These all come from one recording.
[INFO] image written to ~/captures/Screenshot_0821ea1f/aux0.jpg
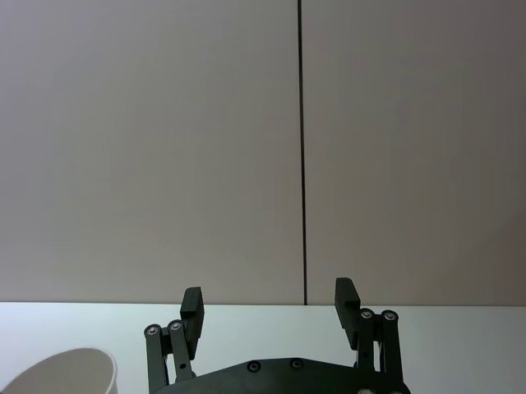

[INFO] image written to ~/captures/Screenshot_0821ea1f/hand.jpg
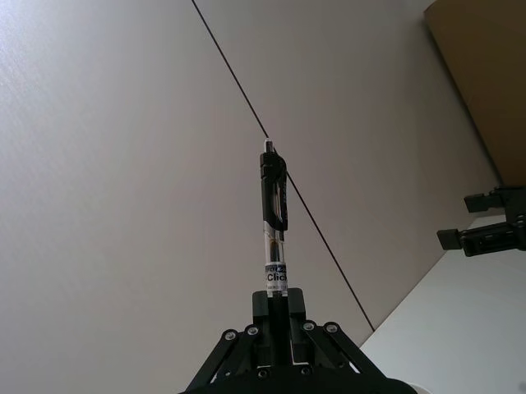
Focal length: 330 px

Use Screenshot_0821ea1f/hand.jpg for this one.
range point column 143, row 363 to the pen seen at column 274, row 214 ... 350mm
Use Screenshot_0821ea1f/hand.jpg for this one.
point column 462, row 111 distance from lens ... 835mm
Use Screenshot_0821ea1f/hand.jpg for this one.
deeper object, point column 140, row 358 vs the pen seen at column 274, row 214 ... point column 140, row 358
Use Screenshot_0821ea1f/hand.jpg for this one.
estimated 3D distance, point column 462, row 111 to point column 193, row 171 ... 732mm
